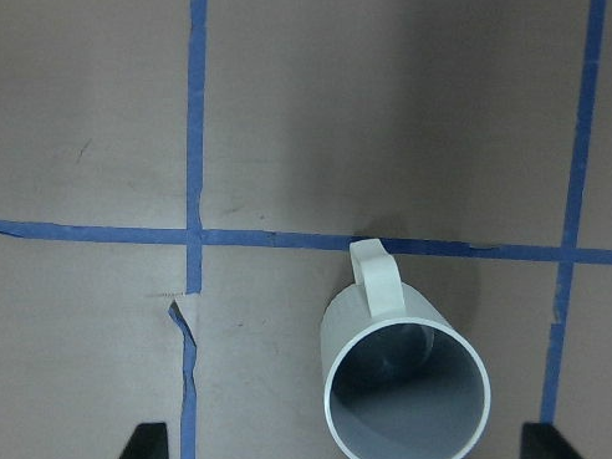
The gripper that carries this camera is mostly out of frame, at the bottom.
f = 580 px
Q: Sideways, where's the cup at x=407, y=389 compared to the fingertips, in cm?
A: right 5.7
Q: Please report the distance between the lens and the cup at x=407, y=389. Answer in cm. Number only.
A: 36.6
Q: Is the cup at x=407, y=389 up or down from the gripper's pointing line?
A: down
